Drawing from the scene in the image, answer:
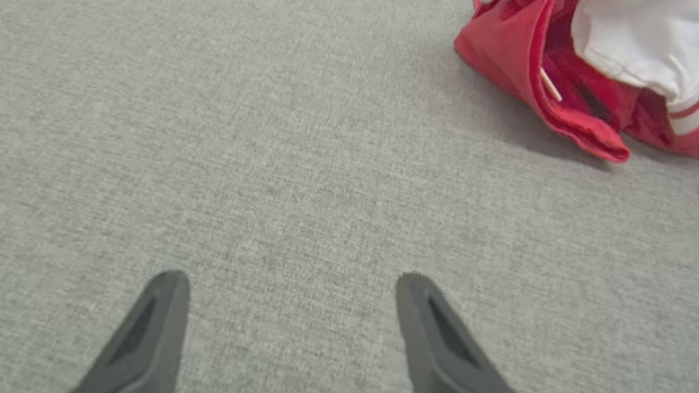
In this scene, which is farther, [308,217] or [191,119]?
[191,119]

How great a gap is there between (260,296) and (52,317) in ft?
0.176

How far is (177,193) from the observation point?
17.1 centimetres

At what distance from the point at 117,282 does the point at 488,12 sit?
191 millimetres

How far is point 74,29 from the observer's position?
0.771ft

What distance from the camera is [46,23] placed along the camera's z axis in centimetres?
23.6

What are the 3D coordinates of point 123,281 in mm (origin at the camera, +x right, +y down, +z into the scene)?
(-61, 23, 144)

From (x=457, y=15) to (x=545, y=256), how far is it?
19.7cm

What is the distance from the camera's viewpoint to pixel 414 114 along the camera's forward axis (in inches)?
9.04

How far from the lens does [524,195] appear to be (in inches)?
8.03

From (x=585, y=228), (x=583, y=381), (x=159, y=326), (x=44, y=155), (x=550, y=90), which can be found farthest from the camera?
(x=550, y=90)

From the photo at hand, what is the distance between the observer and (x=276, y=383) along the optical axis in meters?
0.133

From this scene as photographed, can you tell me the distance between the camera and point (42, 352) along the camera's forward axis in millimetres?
126

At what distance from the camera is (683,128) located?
226 millimetres

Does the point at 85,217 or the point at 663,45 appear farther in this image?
the point at 663,45

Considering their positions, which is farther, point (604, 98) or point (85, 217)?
point (604, 98)

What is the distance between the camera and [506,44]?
22.2 cm

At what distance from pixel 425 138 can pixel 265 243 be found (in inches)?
3.36

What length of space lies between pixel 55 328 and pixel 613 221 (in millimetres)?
184

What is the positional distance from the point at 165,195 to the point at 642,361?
149mm

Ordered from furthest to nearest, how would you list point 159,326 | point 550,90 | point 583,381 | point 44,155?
point 550,90 → point 44,155 → point 583,381 → point 159,326

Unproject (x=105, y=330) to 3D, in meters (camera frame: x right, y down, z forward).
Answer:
(-0.062, 0.034, 0.133)

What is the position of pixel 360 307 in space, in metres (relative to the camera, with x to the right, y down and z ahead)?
(0.003, 0.031, 0.153)
